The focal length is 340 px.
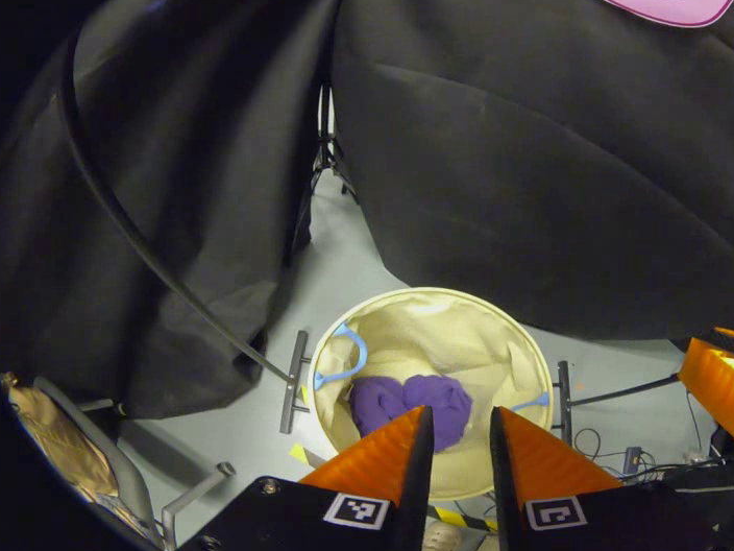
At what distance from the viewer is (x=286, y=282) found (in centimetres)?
79.2

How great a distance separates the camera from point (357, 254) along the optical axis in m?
0.797

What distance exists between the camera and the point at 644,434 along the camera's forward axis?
0.580m

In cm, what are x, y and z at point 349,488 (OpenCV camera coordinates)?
(-1.2, 7.9, 9.0)

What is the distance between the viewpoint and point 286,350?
0.738 metres

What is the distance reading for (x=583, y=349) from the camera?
723 millimetres

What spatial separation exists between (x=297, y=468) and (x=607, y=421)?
0.782m

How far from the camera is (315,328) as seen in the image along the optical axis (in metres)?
0.746

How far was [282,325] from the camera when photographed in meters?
0.761

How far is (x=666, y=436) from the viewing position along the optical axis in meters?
0.549

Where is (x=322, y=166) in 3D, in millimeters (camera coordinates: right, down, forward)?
(-105, -257, 676)

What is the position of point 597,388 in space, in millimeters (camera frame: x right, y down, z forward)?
(576, 352, 669)

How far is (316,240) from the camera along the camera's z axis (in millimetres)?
819

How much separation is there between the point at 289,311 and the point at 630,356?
2.958ft

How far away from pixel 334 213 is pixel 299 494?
0.801 m

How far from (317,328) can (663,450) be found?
3.378 ft
